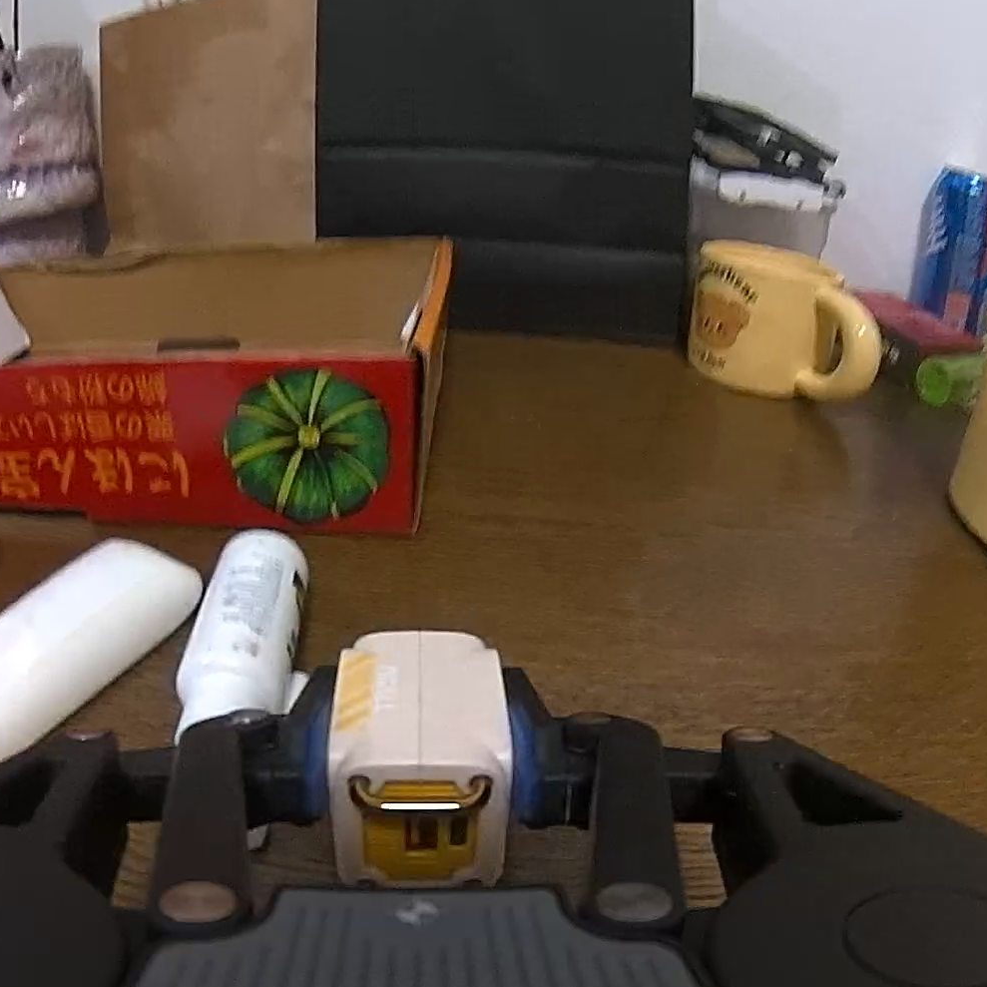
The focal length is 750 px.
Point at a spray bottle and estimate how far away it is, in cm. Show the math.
Location: (246, 622)
Opposite edges: (190, 635), (299, 638)
Apparent size = sqrt((299 - 190)**2 + (638 - 635)**2) = 109 px
Actual size ~ 2.9 cm
Distance = focal length * actual size / apparent size = 750 * 2.9 / 109 = 20.0 cm
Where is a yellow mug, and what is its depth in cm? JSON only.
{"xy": [776, 332], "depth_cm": 39.6}
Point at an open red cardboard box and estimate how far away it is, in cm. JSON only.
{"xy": [98, 438], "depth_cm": 26.0}
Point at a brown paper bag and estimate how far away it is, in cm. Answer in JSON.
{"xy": [209, 119], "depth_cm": 50.5}
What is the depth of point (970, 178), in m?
0.446
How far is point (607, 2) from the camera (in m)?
0.390
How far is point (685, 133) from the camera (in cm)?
42.1
